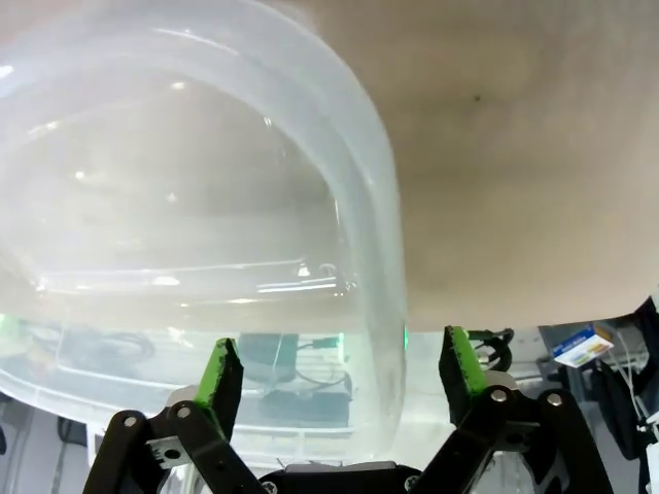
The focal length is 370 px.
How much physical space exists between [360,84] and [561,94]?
0.082 m

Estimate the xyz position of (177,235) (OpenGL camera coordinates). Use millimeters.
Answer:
(-84, 11, -194)

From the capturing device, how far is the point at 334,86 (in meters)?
0.124

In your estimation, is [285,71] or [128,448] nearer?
[128,448]

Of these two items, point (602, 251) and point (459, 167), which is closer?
point (459, 167)

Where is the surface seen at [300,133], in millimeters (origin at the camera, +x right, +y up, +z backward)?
(-11, 47, -138)

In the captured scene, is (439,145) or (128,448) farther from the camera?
(439,145)

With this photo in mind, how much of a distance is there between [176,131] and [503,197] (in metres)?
0.151

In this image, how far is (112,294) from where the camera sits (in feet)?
0.769

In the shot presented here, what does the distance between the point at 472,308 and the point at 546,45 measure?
170 mm

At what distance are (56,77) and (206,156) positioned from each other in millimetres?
84

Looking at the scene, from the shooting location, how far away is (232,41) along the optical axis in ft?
0.362

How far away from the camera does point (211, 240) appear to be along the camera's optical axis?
0.196 metres

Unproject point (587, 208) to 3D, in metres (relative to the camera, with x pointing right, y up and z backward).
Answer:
(0.134, 0.024, -0.161)

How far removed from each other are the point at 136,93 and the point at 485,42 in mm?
138

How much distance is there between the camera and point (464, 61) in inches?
4.60

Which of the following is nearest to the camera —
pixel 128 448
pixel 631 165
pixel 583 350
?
pixel 128 448

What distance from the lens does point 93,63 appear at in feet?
0.387

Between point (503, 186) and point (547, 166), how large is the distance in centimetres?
2.4

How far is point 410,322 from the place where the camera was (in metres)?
0.249

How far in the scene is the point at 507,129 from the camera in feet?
0.446

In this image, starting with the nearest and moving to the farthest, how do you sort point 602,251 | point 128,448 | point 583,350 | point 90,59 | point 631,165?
1. point 128,448
2. point 90,59
3. point 631,165
4. point 602,251
5. point 583,350

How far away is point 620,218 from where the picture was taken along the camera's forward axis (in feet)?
0.536
